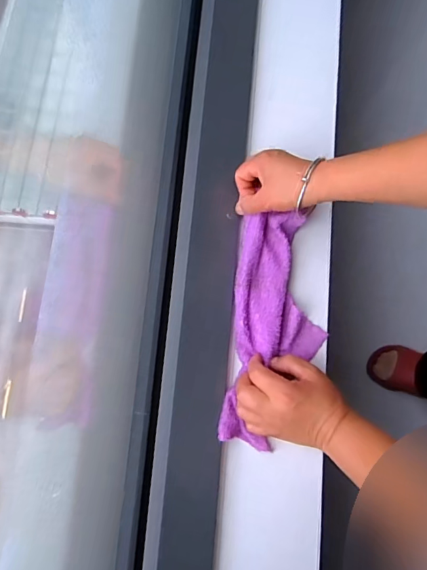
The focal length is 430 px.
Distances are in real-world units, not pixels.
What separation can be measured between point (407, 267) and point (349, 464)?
34.78 inches

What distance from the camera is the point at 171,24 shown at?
3.412ft

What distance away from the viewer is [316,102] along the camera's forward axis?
1.20 meters

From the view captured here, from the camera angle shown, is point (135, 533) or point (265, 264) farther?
point (135, 533)

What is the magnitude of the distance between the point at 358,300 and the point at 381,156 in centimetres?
88.1

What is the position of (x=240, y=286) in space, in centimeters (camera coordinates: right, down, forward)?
(3.2, 0.1, 50.6)

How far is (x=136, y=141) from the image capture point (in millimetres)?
1246

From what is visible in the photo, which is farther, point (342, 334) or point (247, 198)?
point (342, 334)

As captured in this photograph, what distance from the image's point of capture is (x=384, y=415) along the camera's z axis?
116.8 centimetres

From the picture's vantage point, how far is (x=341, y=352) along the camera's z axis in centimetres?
124.0

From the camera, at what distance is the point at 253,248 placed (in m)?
0.51

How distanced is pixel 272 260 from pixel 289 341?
0.10 m

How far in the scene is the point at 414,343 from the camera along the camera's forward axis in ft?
4.01

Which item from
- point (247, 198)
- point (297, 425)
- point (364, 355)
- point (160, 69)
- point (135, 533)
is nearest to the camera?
point (297, 425)

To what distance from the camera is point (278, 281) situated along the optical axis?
511 mm

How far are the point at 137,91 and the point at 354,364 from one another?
0.95 m

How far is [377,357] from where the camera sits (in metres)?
1.10

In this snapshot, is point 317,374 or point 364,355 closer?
point 317,374

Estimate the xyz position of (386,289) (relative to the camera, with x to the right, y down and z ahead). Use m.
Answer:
(0.488, 0.012, 1.219)

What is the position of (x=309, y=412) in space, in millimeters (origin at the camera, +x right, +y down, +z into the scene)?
(101, 134, 454)

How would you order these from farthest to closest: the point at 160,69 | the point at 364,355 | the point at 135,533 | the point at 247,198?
the point at 364,355 → the point at 160,69 → the point at 135,533 → the point at 247,198

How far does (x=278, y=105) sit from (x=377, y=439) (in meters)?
1.02

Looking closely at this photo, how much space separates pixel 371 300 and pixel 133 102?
0.86 meters
